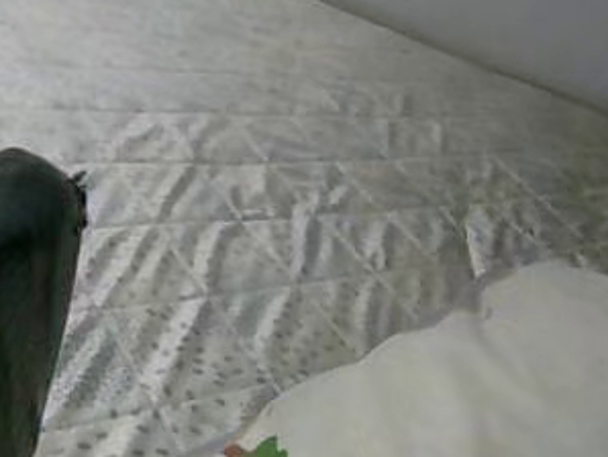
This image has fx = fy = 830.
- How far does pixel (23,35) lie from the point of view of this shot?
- About 967 mm from the camera.
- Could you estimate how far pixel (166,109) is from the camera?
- Roughly 951 mm from the viewpoint.
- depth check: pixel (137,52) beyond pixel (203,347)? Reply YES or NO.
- YES
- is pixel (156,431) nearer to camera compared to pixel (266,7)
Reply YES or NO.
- YES
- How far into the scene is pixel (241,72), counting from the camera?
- Roughly 1098 mm from the viewpoint.
